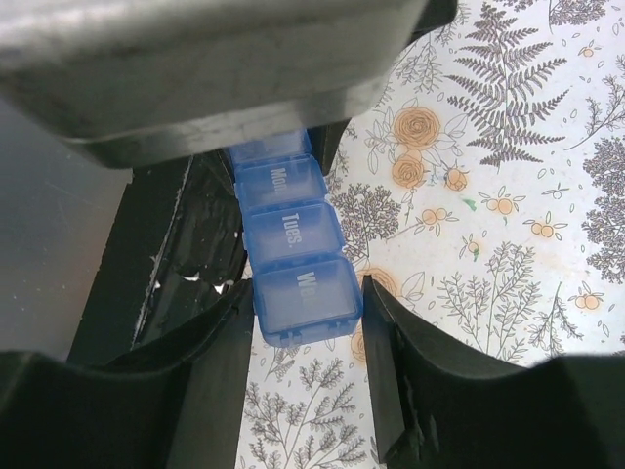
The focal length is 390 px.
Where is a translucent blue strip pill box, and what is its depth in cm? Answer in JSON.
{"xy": [307, 290], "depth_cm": 14.8}
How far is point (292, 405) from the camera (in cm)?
29.8
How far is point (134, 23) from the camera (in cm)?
2.7
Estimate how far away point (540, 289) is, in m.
0.292
